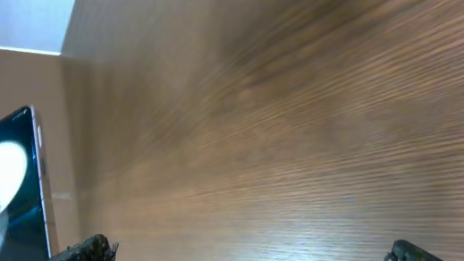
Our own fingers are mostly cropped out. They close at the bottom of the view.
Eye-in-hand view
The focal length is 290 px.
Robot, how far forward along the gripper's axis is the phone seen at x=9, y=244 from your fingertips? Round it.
5 cm

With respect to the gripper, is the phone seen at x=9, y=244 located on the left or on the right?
left

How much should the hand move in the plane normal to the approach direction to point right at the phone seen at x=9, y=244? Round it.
14 cm left, then 5 cm down

